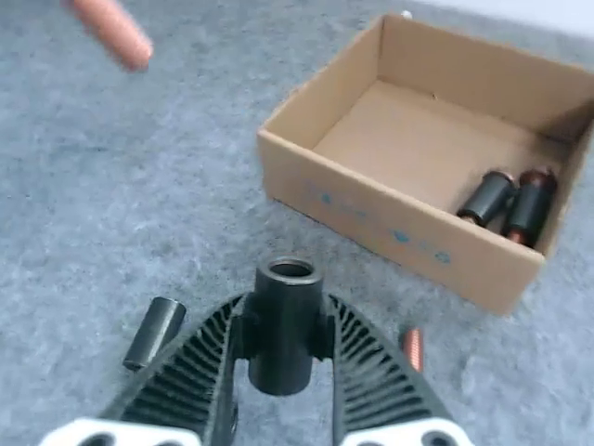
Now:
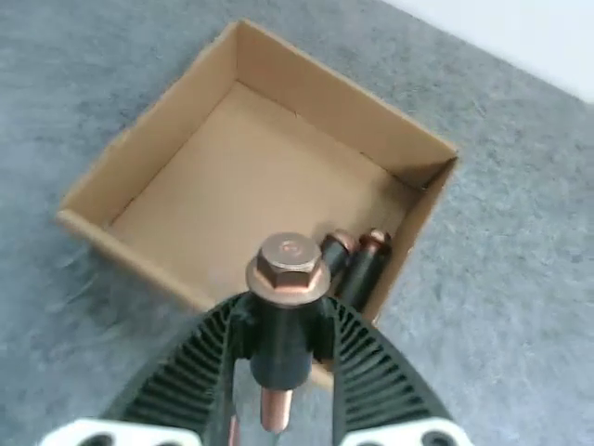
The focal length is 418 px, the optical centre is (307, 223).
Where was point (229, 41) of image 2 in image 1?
[377, 32]
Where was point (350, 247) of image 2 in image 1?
[514, 181]
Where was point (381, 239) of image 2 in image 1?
[546, 172]
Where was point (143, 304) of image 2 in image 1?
[315, 235]
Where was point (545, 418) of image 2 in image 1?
out of view
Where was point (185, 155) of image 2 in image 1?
[340, 129]
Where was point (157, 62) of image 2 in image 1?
[310, 74]
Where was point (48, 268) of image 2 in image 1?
[235, 208]
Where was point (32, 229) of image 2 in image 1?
[221, 183]
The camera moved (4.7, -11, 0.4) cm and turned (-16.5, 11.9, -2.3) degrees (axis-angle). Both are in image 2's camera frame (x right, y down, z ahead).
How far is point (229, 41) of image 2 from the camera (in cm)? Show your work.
Match in image 1: (377, 32)
Lens distortion: small
With the camera's turn undone = (377, 32) rotated by (16.5, -11.9, 2.3) degrees = (306, -134)
Shift in y = -134 - 41 = -175 px
Pixels from centre = -134 - 223 = -357 px
Depth = (focal length × move down - pixels from centre × move ahead) / shift = (418 × (-11) - (-357) × 0.4) / (-175) = (-4598 - (-142.8)) / (-175) = -4455.2 / (-175) = 25.5 cm
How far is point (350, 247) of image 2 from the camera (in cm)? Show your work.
Match in image 1: (514, 181)
Lens distortion: small
With the camera's turn undone = (514, 181) rotated by (16.5, -11.9, 2.3) degrees = (428, 67)
Shift in y = 67 - 247 = -180 px
Pixels from centre = 67 - 223 = -156 px
Depth = (focal length × move down - pixels from centre × move ahead) / shift = (418 × (-11) - (-156) × 0.4) / (-180) = (-4598 - (-62.4)) / (-180) = -4535.6 / (-180) = 25.2 cm
